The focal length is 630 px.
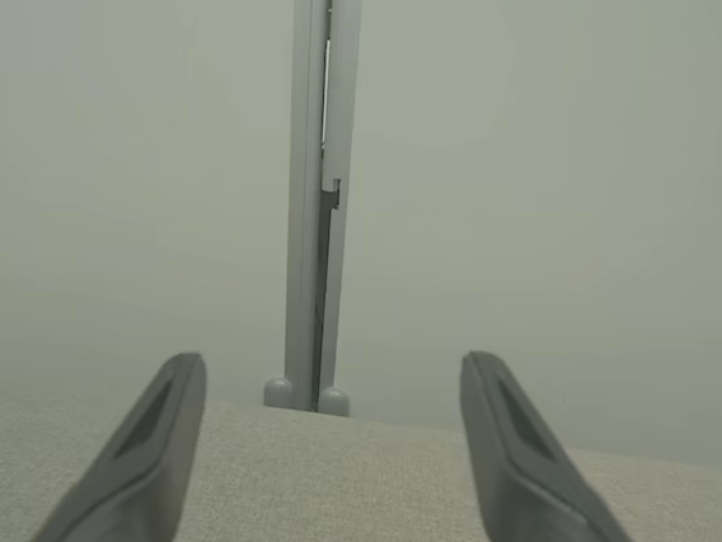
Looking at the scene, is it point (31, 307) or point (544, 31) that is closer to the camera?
point (544, 31)

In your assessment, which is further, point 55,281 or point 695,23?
point 55,281

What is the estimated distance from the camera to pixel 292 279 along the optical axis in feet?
2.534

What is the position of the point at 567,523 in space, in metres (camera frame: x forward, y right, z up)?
(0.075, 0.025, -0.030)

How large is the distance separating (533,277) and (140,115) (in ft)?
1.625

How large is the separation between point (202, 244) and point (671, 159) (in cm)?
53.1

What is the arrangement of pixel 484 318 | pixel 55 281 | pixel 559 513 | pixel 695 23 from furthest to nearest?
pixel 55 281
pixel 484 318
pixel 695 23
pixel 559 513

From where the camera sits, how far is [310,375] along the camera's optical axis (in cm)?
81.0

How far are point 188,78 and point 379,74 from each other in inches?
8.69

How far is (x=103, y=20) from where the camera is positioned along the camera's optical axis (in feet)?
2.363

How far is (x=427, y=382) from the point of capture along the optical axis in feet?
2.531

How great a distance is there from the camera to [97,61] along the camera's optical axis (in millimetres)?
733

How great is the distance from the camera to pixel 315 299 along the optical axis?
0.785 metres

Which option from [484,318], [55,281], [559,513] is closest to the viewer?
[559,513]

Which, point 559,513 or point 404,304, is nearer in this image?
point 559,513

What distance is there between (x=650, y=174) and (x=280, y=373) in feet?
1.590

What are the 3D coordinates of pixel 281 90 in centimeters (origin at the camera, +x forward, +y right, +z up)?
(71.7, -9.1, 20.2)

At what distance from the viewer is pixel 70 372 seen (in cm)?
84.0

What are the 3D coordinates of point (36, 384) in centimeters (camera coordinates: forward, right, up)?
(48.7, -26.4, -9.2)

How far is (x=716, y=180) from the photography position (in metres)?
0.667

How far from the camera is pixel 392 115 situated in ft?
2.290

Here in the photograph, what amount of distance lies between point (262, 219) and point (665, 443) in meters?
0.545

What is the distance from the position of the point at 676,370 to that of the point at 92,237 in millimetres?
722
